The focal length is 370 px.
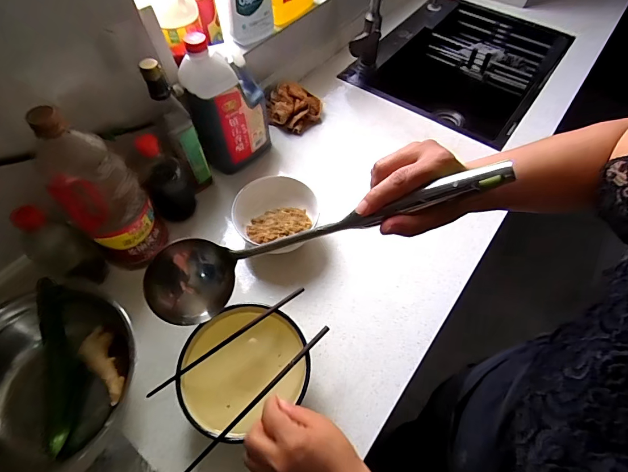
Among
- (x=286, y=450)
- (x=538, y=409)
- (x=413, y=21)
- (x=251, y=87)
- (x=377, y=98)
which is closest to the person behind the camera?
(x=538, y=409)

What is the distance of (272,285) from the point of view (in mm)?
637

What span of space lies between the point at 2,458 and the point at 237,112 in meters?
0.605

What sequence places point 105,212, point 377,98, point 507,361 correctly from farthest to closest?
point 377,98
point 105,212
point 507,361

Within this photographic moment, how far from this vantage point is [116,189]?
1.737 ft

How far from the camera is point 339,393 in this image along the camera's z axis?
54.8cm

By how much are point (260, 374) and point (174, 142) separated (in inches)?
16.91

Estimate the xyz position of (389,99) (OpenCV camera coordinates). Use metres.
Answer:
(0.192, -0.349, 0.933)

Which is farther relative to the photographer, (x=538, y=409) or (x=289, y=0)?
(x=289, y=0)

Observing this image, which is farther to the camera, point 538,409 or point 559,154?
point 559,154

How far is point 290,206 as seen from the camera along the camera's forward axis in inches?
27.84

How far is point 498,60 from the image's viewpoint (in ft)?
3.599

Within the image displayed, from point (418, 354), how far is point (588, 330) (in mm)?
349

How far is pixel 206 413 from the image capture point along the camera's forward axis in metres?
0.494

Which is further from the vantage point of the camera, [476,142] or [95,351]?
[476,142]

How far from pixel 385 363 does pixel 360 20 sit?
34.01 inches

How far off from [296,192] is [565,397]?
53.1 cm

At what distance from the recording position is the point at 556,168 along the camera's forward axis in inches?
14.46

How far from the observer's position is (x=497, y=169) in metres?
0.284

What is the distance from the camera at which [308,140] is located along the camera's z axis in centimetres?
85.3

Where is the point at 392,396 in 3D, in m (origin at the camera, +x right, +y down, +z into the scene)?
(0.117, 0.240, 0.545)

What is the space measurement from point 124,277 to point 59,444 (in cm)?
27.4

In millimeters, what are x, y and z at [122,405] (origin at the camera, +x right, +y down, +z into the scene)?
(-279, 246, 531)
